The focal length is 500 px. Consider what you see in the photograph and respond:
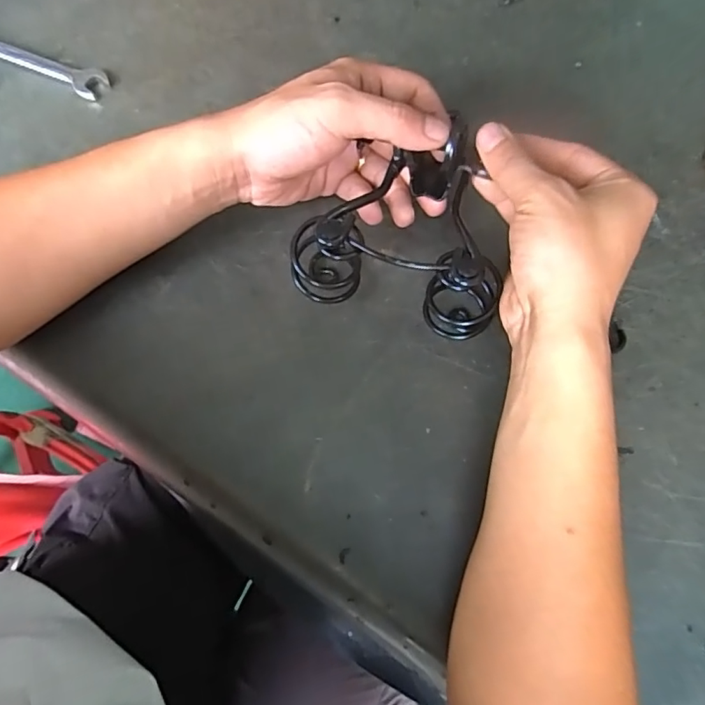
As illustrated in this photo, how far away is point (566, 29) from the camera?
1.346ft

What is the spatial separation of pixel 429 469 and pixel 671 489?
0.490 feet

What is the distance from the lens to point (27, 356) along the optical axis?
0.345m

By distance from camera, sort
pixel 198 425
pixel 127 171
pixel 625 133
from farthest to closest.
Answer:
pixel 625 133 → pixel 198 425 → pixel 127 171

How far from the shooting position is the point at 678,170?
36.9cm

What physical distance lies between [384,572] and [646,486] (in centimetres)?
16.9

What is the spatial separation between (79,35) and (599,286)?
44.0 centimetres

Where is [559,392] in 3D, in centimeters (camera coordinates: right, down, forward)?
(9.9, 1.9, 23.4)

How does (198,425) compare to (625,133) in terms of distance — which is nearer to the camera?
(198,425)

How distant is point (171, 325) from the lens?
346mm

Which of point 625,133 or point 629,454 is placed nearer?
point 629,454

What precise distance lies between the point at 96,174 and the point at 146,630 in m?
0.344

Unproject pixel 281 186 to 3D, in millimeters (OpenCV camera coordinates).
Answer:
(-44, -103, 322)

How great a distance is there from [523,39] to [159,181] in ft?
1.022

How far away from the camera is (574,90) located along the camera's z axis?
1.297 feet

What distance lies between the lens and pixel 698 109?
38.5 centimetres

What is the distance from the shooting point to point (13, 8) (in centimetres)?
42.2

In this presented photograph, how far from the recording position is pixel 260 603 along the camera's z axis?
0.413 m

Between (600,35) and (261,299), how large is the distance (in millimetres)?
345

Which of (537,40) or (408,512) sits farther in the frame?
(537,40)

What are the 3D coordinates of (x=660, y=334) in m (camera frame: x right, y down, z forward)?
(0.207, -0.011, 0.332)

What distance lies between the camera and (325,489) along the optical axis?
0.308 metres

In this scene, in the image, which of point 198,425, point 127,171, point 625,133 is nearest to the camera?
point 127,171
